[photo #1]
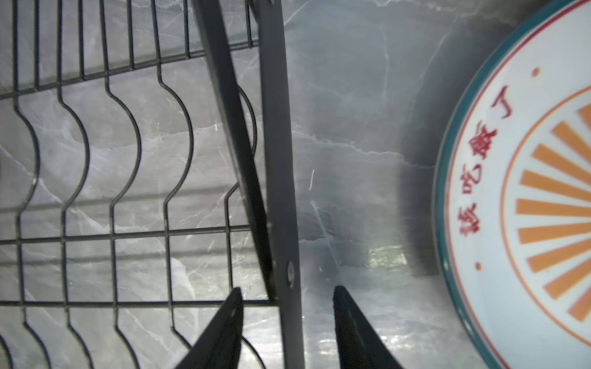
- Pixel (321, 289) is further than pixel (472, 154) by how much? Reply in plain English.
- Pixel (321, 289) is farther by 2.4 centimeters.
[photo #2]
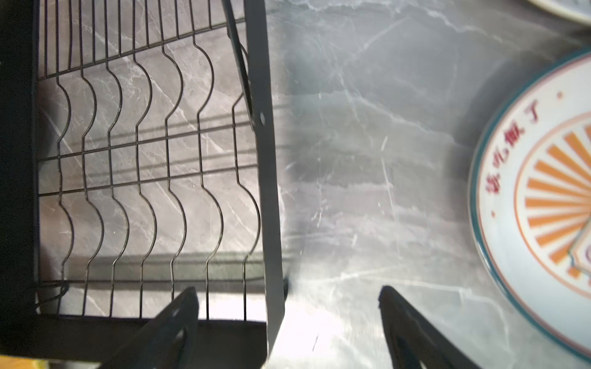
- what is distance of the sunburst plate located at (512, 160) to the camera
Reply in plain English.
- 15.5 centimeters, roughly.
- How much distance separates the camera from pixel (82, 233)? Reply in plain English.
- 25.0 centimeters or so.
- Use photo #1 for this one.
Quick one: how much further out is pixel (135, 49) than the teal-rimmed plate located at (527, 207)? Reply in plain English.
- 4.5 centimeters more distance.
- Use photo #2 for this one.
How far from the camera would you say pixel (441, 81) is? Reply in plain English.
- Maybe 17.5 centimeters.
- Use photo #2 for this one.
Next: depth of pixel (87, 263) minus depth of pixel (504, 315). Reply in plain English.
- The gap is 8.6 centimeters.
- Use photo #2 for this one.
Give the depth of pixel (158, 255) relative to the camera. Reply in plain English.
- Around 22.6 centimeters.
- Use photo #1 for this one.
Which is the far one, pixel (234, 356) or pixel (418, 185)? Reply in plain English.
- Pixel (418, 185) is deeper.
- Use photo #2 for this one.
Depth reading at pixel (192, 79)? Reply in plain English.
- About 22.3 centimeters from the camera.
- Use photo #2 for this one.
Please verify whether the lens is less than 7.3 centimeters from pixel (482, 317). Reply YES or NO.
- NO.
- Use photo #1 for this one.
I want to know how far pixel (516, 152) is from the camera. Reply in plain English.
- I'd estimate 10.4 centimeters.
